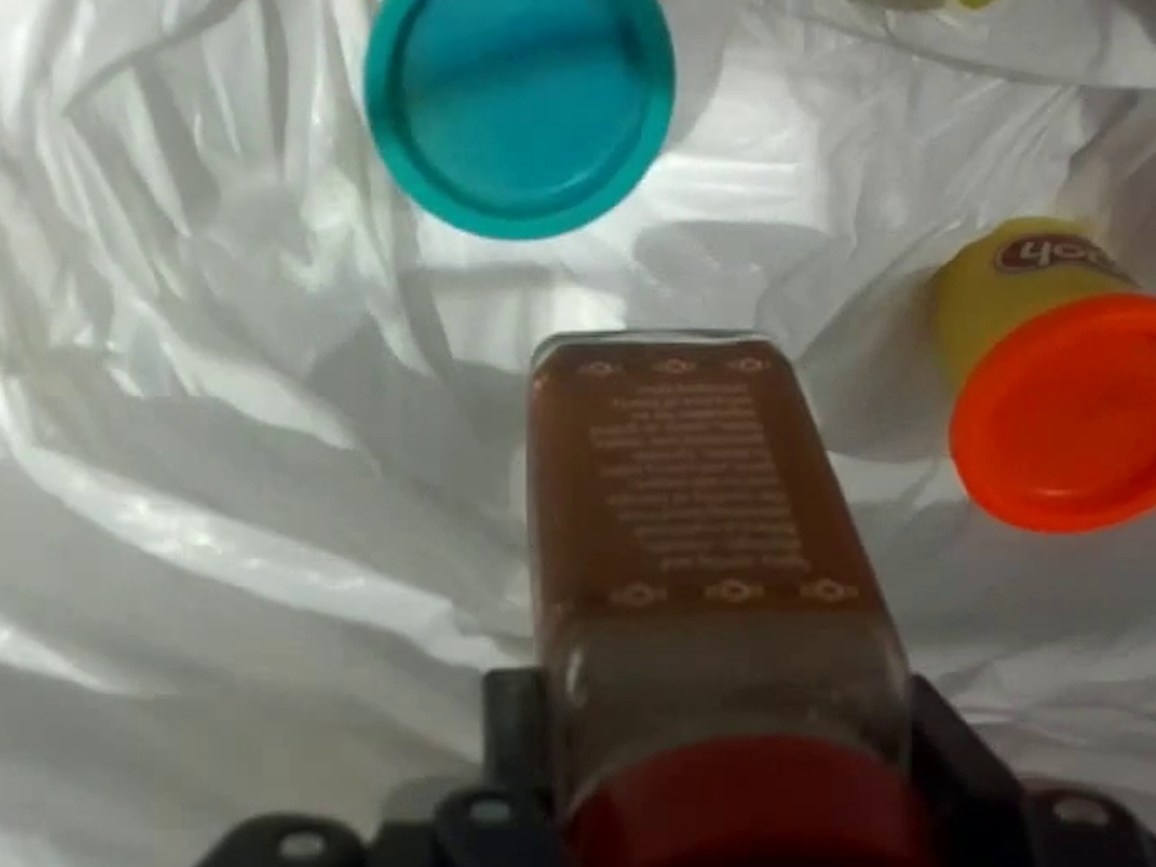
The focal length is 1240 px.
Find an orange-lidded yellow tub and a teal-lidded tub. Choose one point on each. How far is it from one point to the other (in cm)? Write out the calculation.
Orange-lidded yellow tub: at (1072, 388), depth ≈ 23.8 cm
Teal-lidded tub: at (523, 100), depth ≈ 20.6 cm
Offset in the image plane ≈ 11.4 cm
Depth offset = 23.8 − 20.6 = 3.2 cm
Straight-line distance = √(offset in the image plane² + depth offset²) = √(11.4² + 3.2²) = 11.8 cm
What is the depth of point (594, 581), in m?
0.150
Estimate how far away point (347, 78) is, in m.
0.246
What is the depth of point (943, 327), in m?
0.266
